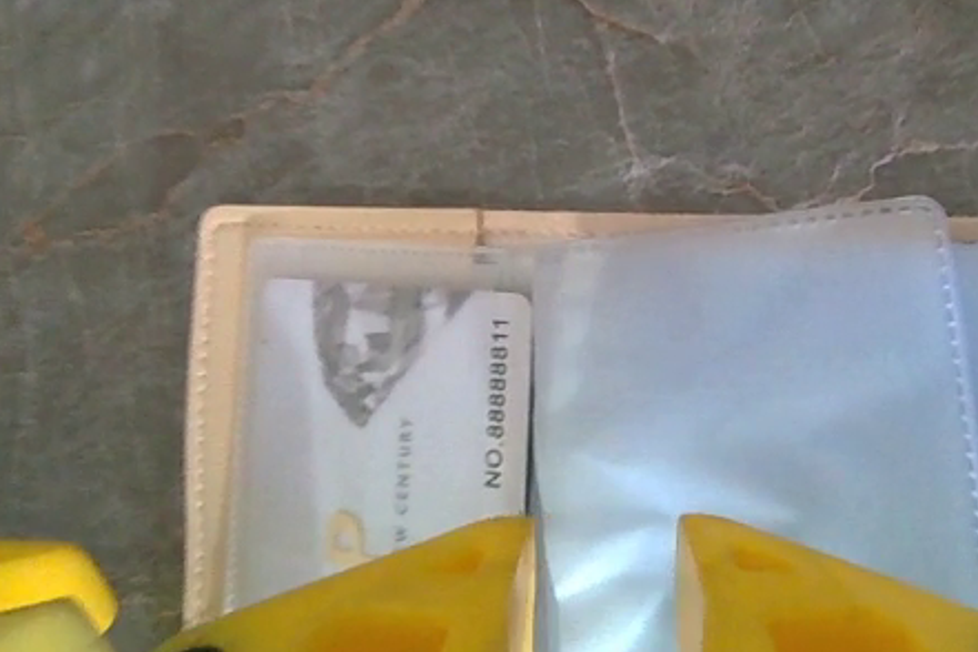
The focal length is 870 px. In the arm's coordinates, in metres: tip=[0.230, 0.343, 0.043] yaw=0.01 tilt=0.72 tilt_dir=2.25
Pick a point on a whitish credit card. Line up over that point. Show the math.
Whitish credit card: pixel (382, 433)
Going straight down, the gripper lands at: (670, 526)
Gap right in the picture: about -0.050 m
Gap up in the picture: about 0.007 m
Picture right, in the arm's axes = (cos(yaw), sin(yaw)) = (cos(0.01), sin(0.01)) = (1.000, 0.010)
Picture up, in the arm's axes = (-sin(yaw), cos(yaw)) = (-0.010, 1.000)
Move = gap right * picture right + gap up * picture up = -0.050 * (1.000, 0.010) + 0.007 * (-0.010, 1.000) = (-0.050, 0.007) m
Goal = tip + move = (0.230, 0.343) + (-0.050, 0.007) = (0.180, 0.350) m
Length of the move = sqrt((-0.050)^2 + 0.007^2) = 0.050 m
Lined up before moving (within 0.02 m)? 0.050 >= 0.02, so no
